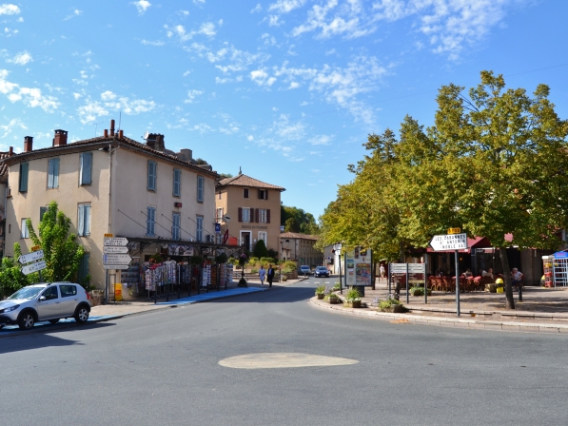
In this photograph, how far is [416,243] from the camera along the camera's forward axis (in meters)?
20.5

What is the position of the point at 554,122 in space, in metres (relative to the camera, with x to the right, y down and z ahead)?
(8.34, -2.80, 16.49)

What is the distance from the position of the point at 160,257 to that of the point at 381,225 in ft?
44.1

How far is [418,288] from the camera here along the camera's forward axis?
2655 cm

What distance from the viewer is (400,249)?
2641cm

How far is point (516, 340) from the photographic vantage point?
1203cm

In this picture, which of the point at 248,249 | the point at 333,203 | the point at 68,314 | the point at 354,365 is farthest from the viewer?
the point at 248,249

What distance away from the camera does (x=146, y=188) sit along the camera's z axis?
32558 mm

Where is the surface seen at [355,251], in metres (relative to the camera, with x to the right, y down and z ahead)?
(3.46, 1.87, 25.84)

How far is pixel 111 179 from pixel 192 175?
839 centimetres

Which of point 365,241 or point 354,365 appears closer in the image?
point 354,365

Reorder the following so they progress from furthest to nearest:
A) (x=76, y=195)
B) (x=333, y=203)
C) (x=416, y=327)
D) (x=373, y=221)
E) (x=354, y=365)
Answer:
(x=333, y=203) > (x=76, y=195) > (x=373, y=221) > (x=416, y=327) > (x=354, y=365)

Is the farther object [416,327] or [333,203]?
[333,203]

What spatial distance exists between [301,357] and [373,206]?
16158mm

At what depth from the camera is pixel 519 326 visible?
46.6ft

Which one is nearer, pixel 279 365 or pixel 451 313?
pixel 279 365

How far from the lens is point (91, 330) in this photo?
56.2ft

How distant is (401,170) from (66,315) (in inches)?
530

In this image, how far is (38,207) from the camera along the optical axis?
107 feet

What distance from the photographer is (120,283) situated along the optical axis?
28742 mm

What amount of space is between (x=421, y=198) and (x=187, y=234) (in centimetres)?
2173

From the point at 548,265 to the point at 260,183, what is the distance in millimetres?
40916

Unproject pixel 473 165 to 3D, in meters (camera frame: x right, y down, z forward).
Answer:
(5.97, -1.49, 16.83)
